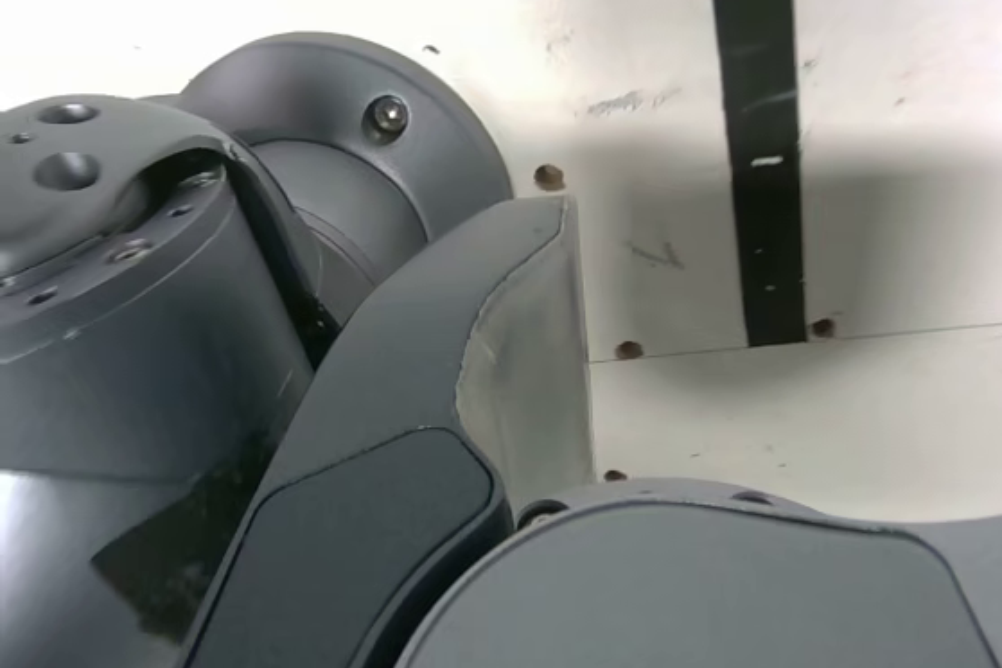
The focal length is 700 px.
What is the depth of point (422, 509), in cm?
6.8
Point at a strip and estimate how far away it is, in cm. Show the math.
Pixel: (755, 70)
Edges: (722, 93), (797, 88)
Size in pixels = sqrt((797 - 722)^2 + (93 - 88)^2) = 75 px
Real size: about 2.0 cm
Distance = focal length * real size / size in pixels = 700 * 2.0 / 75 = 18.7 cm
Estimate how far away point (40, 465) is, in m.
0.09
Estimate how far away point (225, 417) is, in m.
0.11
